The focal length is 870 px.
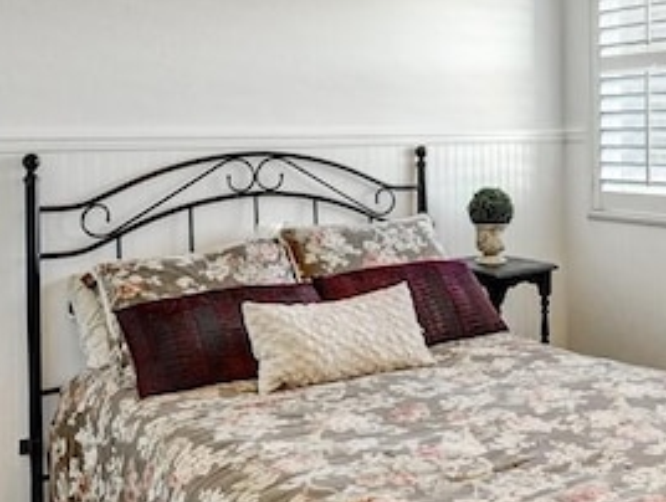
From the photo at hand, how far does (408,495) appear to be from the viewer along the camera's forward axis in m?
1.82

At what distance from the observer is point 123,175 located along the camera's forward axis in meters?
3.15

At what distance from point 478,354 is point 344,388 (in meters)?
0.52

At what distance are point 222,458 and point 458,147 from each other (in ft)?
7.29

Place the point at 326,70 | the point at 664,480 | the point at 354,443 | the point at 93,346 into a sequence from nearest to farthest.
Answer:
the point at 664,480 < the point at 354,443 < the point at 93,346 < the point at 326,70

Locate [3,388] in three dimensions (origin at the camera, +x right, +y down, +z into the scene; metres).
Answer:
(-1.03, 0.42, 3.06)

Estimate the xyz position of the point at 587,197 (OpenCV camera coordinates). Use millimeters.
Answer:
(1270, -263, 4202)

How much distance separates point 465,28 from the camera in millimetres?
3917

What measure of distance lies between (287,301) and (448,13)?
1.74 meters

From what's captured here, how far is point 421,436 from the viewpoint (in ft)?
7.08

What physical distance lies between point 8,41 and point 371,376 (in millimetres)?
1595

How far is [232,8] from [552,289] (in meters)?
2.15

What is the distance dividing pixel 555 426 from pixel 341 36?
1.99 meters

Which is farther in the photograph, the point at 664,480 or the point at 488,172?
the point at 488,172

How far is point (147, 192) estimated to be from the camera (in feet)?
10.5

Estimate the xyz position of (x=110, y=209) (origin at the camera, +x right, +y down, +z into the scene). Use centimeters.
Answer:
(-75, -16, 314)

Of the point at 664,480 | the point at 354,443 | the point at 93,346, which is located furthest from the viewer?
the point at 93,346

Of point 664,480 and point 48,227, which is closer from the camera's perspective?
point 664,480

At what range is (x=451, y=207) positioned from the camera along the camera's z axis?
12.9 feet

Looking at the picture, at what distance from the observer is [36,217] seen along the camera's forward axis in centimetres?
298

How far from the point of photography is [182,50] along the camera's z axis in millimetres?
3220

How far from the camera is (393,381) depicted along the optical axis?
261 cm

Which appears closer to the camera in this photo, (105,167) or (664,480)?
(664,480)
